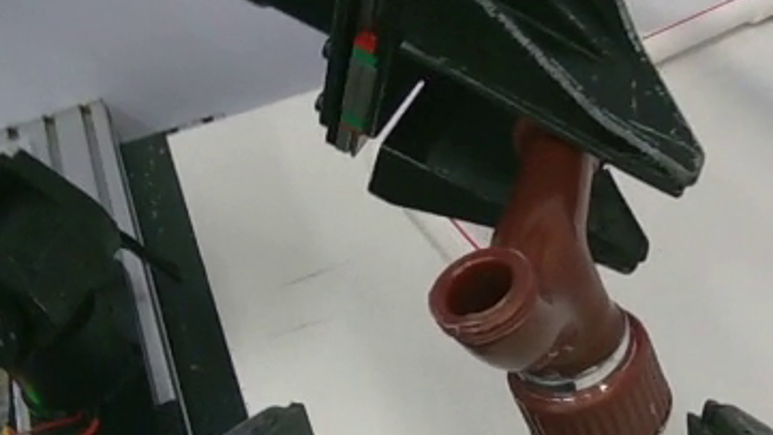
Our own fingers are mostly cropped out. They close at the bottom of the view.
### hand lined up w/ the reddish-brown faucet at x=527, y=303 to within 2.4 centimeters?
Yes

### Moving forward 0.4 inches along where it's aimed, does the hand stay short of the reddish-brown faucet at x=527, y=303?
Yes

